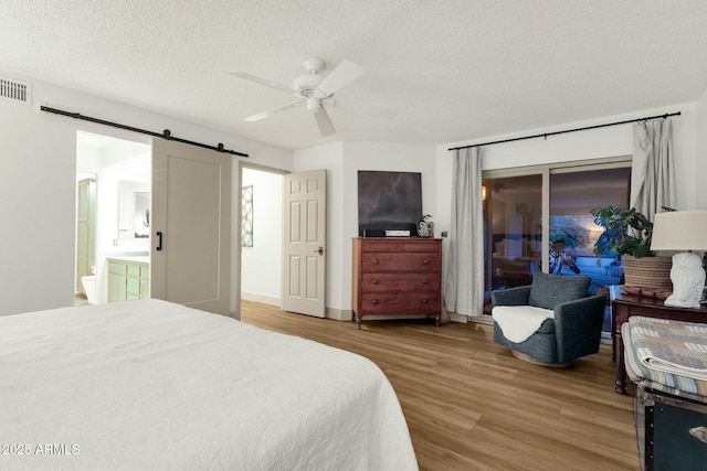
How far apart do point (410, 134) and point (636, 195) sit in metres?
2.46

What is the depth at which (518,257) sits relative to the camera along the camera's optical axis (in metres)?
4.36

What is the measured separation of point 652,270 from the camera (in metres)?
2.77

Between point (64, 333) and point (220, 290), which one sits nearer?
point (64, 333)

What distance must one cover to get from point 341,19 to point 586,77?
81.3 inches

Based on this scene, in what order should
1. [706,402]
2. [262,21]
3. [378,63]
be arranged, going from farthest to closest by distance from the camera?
1. [378,63]
2. [262,21]
3. [706,402]

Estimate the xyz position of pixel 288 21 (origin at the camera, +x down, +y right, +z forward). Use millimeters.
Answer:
(-1289, -389, 2014)

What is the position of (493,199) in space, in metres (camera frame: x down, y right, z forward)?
(-0.49, 1.89, 4.53)

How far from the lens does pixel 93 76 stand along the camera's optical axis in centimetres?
279

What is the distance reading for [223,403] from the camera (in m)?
0.92

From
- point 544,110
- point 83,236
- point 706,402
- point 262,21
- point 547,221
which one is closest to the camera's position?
point 706,402

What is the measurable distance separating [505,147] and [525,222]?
990mm

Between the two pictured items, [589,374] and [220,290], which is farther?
[220,290]

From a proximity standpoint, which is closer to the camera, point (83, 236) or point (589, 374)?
point (589, 374)

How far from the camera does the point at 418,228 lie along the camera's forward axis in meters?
4.56

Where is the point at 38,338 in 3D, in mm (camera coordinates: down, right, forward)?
(446, -1370, 1454)

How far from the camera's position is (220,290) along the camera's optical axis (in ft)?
13.8

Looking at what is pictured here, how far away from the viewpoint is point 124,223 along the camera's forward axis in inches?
200

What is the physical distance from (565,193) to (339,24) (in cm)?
338

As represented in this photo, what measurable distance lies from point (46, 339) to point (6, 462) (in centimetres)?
100

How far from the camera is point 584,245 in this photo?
391 centimetres

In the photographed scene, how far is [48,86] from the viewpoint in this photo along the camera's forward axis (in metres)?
2.92

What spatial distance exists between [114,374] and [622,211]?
382cm
